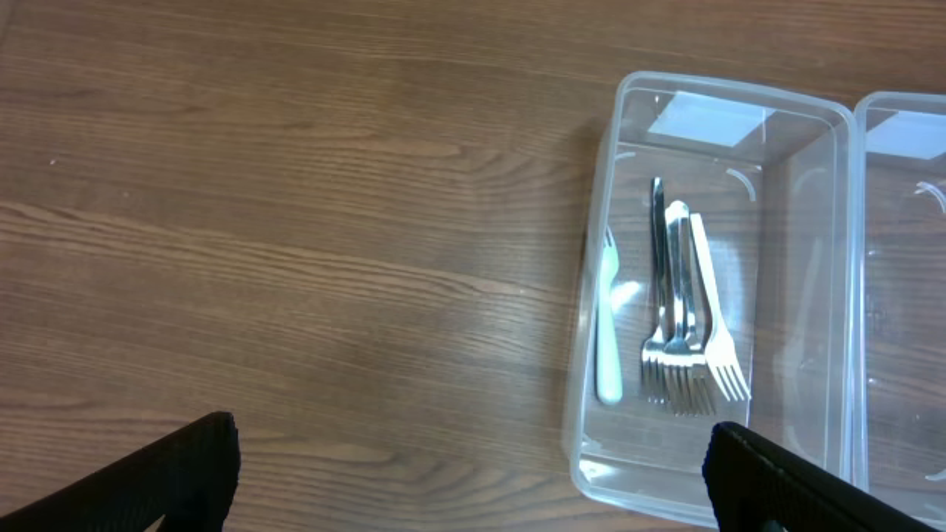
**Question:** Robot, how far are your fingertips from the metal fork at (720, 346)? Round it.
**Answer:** roughly 39 centimetres

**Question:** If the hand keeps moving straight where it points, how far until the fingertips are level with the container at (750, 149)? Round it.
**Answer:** roughly 37 centimetres

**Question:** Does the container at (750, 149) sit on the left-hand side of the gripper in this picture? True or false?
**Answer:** false

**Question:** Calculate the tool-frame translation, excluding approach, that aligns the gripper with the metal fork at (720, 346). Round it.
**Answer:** 21 centimetres to the right / 17 centimetres down

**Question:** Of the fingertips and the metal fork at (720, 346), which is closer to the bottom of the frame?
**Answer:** the fingertips

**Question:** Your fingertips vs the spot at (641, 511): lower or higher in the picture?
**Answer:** higher

